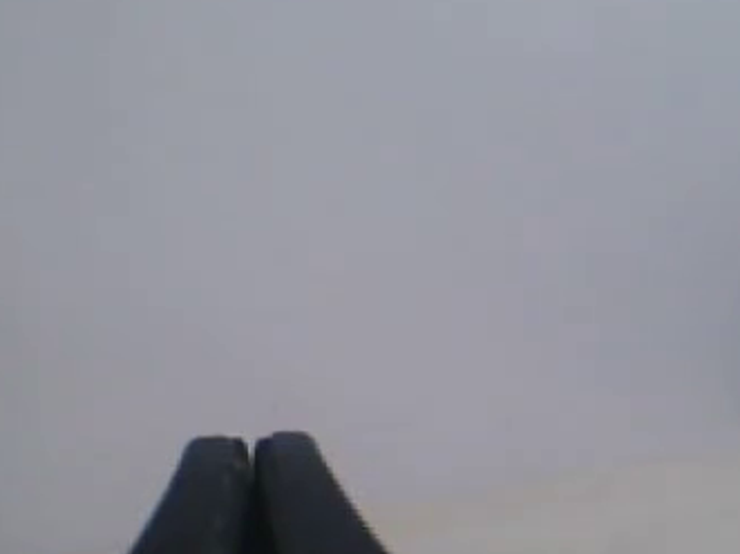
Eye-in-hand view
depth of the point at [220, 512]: 9.8 cm
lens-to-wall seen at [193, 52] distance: 63.6 cm
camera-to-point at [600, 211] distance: 70.9 cm
